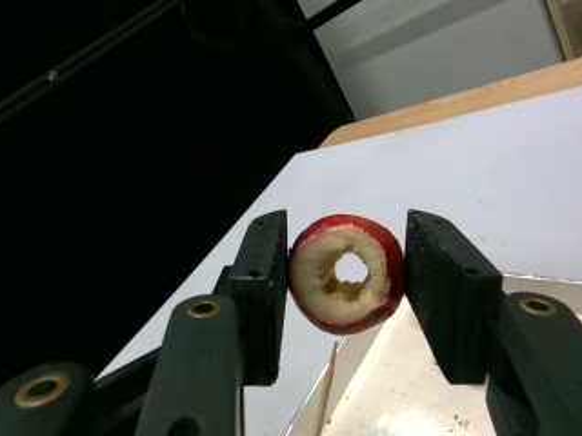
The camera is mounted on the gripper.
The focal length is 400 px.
> Depth order question: does the spot at pixel (301, 157) come after the spot at pixel (302, 22) going away from the camera? Reply YES or NO.
NO
> How long would a straight line from the spot at pixel (553, 356) to the spot at pixel (286, 404) be? Answer in centimetres.
23.8
> Where along the depth axis is the spot at pixel (371, 66), counting from the camera? Answer in centimetres.
166.5
> What's farther from the viewpoint: the spot at pixel (553, 356) or the spot at pixel (286, 404)?
spot at pixel (286, 404)
> depth from camera for the spot at pixel (473, 71)
Answer in centimetres.
142.3
> What depth would a depth sensor at the camera report for the spot at pixel (535, 189)? Answer in centimetres.
26.3
